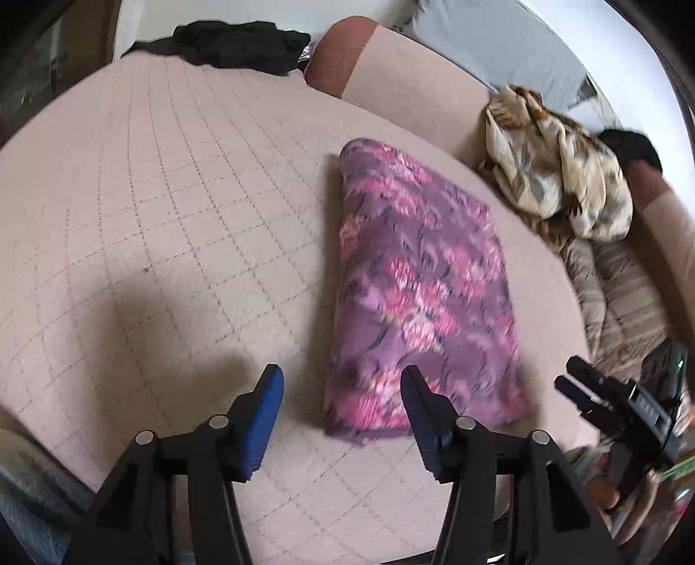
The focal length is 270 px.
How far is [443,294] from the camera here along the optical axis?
199 millimetres

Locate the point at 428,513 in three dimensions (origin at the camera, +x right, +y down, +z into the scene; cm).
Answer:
(6.6, 16.8, 15.1)

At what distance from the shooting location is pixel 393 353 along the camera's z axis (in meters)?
0.155

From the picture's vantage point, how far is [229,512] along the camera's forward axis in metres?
0.041

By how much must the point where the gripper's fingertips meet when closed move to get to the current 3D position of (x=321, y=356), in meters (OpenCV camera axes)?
(-0.015, 0.005, 0.048)

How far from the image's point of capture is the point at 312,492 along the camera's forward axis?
134 millimetres

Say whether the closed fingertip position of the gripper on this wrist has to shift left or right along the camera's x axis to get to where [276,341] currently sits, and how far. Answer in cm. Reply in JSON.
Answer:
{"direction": "left", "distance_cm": 4.4}

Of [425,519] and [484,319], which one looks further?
[484,319]

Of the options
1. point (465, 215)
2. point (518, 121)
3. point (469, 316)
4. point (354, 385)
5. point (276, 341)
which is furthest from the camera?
point (518, 121)

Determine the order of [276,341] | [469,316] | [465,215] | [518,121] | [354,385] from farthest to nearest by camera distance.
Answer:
[518,121] → [465,215] → [469,316] → [276,341] → [354,385]

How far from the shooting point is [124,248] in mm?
147

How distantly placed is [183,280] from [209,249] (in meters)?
0.033

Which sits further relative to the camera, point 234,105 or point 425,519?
point 234,105

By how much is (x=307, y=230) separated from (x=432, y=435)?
0.194 m

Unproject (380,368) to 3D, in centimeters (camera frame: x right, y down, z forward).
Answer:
(2.1, 4.0, 14.6)

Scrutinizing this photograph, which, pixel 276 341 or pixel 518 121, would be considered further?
pixel 518 121

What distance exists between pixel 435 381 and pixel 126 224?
260 mm

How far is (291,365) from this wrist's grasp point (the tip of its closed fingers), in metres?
0.050

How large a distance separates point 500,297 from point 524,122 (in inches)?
19.69

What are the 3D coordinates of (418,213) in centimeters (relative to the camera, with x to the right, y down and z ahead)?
(6.7, -7.6, 22.7)

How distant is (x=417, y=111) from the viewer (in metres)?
0.478

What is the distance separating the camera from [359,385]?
0.138m

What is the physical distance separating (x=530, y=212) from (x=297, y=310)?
1.923 feet

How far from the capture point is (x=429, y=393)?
0.292 ft

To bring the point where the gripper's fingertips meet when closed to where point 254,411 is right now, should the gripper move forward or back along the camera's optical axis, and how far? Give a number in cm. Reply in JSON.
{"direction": "back", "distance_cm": 5.2}

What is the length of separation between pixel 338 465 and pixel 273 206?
0.698 feet

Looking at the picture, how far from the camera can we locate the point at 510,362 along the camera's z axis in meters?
0.217
